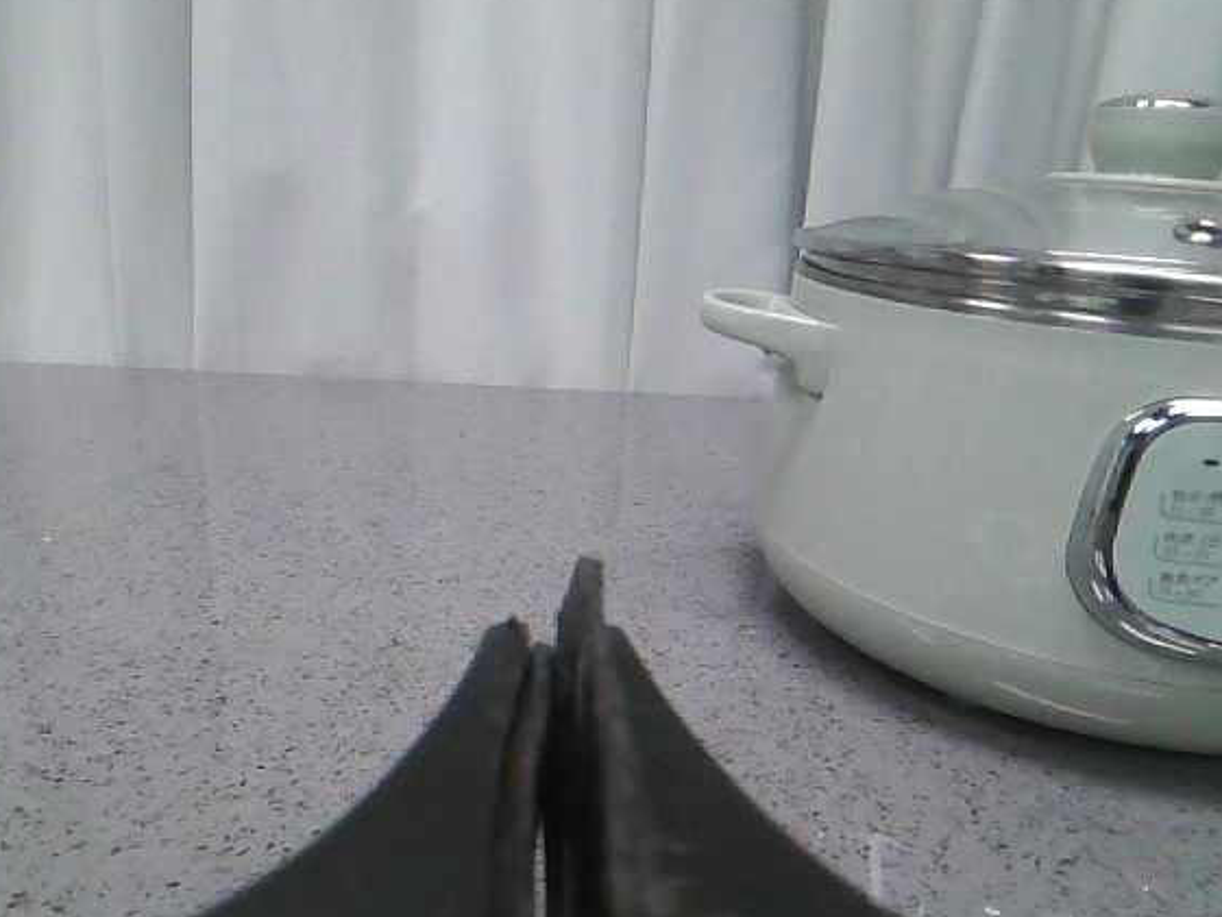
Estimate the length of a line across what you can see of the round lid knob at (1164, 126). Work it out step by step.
Real size ~ 2.6 cm
Opposite edges: (1161, 176), (1167, 95)
Size in the image = sqrt((1167 - 1161)**2 + (176 - 95)**2) = 81 px
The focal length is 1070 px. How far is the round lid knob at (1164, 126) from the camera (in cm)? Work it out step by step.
Distance = focal length * real size / size in the image = 1070 * 2.6 / 81 = 34.3 cm
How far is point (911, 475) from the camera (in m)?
0.329
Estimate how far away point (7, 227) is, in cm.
74.4
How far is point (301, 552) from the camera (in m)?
0.457
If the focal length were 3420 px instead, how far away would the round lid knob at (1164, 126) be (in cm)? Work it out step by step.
Distance = focal length * real size / size in the image = 3420 * 2.6 / 81 = 109.8 cm
